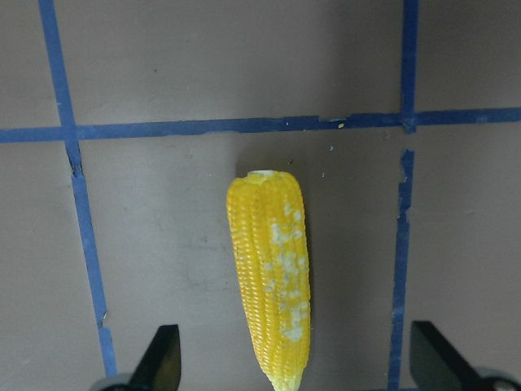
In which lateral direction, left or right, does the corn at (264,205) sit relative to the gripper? left
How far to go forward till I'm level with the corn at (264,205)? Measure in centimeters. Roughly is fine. 8 centimeters
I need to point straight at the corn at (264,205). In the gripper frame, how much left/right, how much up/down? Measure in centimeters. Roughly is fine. left: 1 centimeter, up: 4 centimeters
